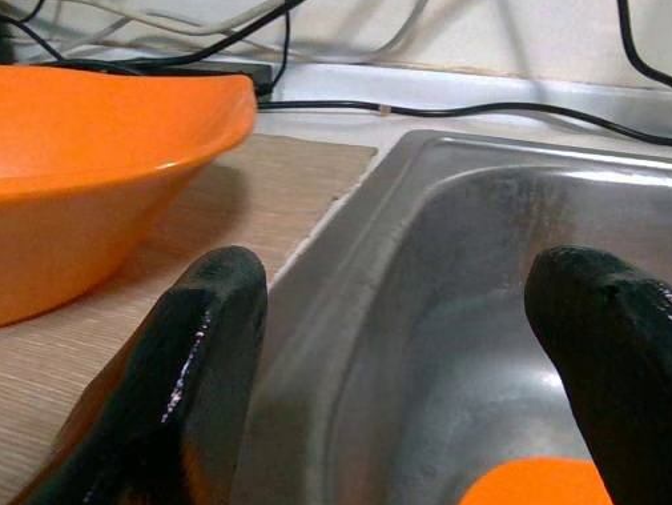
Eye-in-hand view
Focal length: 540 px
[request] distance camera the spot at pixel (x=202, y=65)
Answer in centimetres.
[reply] approx. 45.8 centimetres
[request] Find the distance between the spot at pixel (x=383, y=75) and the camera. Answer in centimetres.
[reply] approx. 45.6 centimetres
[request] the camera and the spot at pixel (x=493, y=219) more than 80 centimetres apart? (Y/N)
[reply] N
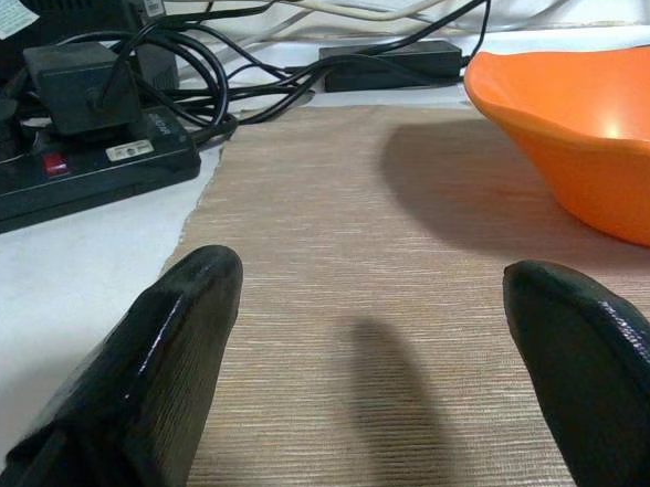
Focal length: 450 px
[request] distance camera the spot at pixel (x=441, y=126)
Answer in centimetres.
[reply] approx. 32.0 centimetres
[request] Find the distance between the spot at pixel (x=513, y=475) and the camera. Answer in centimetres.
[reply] approx. 11.1 centimetres
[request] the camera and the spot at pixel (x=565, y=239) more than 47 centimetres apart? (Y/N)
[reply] N
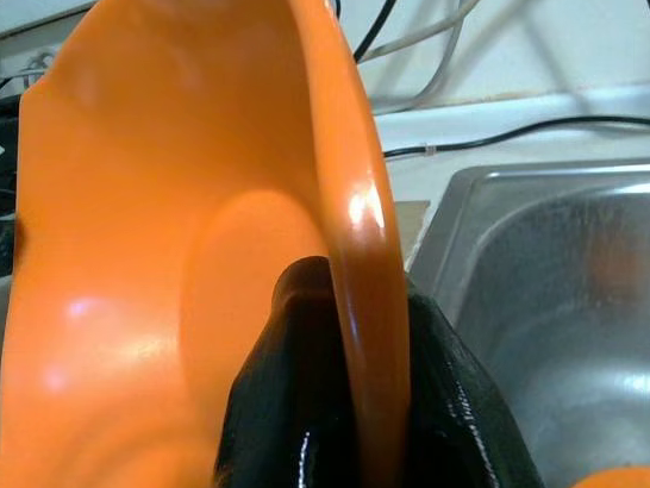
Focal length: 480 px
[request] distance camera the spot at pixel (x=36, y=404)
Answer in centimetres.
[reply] approx. 18.7 centimetres
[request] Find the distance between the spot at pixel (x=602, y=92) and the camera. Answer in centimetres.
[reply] approx. 40.6 centimetres
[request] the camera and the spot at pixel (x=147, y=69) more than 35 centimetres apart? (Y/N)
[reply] N
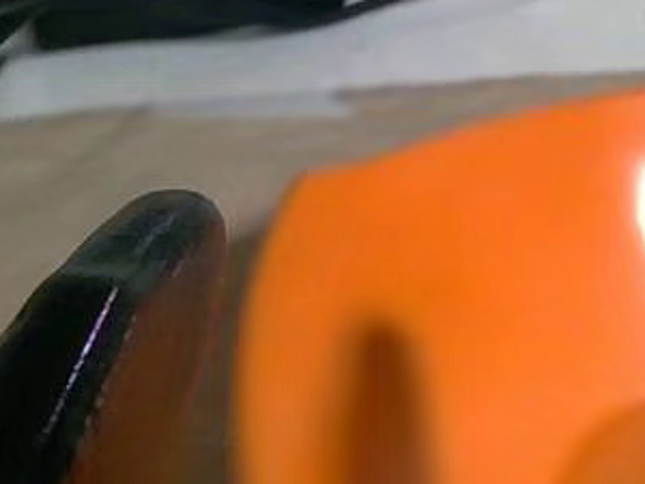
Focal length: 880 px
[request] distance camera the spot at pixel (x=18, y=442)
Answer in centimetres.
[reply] approx. 6.3 centimetres
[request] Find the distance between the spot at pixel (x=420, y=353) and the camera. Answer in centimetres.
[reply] approx. 17.3 centimetres
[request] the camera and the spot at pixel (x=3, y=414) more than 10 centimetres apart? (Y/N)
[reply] N
